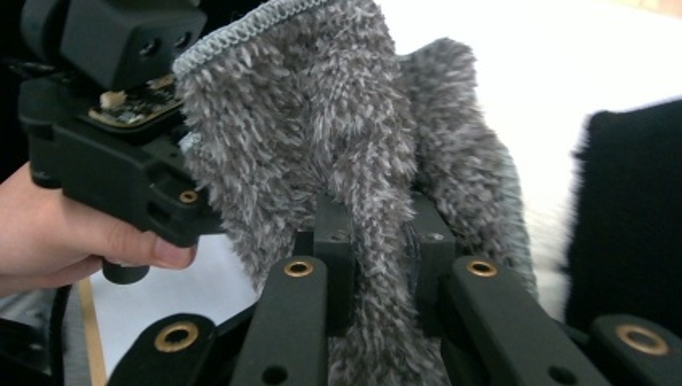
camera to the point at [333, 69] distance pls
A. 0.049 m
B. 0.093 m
B.
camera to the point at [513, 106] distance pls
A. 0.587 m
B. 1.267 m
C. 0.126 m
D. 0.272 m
D.
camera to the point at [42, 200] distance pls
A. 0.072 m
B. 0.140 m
B.
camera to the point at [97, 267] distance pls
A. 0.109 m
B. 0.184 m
B.
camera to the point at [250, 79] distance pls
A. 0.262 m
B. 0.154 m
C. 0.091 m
C.
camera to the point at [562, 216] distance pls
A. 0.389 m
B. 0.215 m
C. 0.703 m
B.
